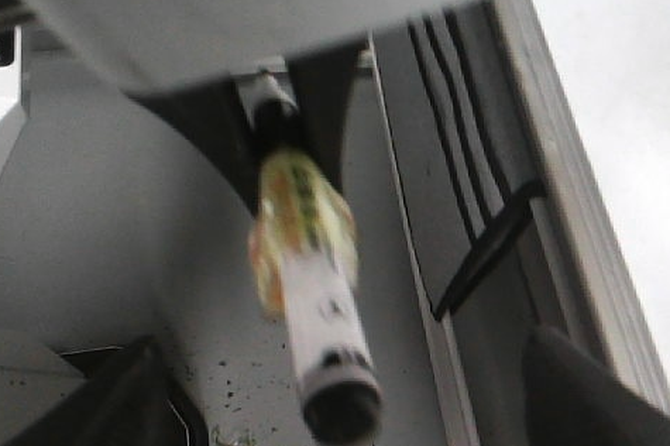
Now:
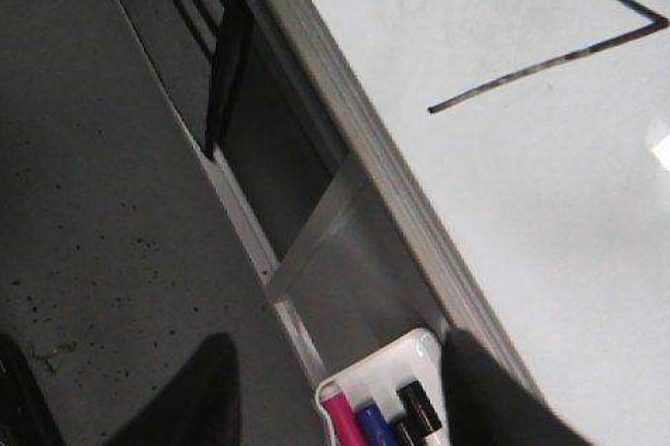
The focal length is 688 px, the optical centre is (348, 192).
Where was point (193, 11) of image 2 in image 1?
[468, 191]
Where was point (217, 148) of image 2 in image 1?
[448, 315]
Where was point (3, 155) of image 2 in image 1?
[247, 241]
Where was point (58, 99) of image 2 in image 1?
hidden
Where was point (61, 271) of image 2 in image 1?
[262, 365]
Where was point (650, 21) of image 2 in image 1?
out of view
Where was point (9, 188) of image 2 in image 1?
[242, 272]
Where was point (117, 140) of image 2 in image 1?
hidden
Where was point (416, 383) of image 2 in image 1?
out of view
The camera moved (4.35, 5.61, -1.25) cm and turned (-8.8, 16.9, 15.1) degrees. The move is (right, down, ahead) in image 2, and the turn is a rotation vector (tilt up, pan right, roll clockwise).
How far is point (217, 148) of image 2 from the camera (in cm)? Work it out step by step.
In image 1: (448, 315)
Lens distortion: small
Corrected for the turn = (448, 315) rotated by (8.8, -16.9, -15.1) degrees = (260, 205)
Shift in y = 205 − 148 = 57 px
Pixels from centre = 205 − 192 = 13 px
Depth = (focal length × move down − pixels from centre × move ahead) / shift = (688 × 5.61 − 13 × (-1.25)) / 57 = (3859.68 − (-16.25)) / 57 = 3875.93 / 57 = 68.0 cm
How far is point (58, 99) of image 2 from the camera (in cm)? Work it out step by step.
In image 1: hidden, so can't triangulate
Depth ≈ 117.8 cm
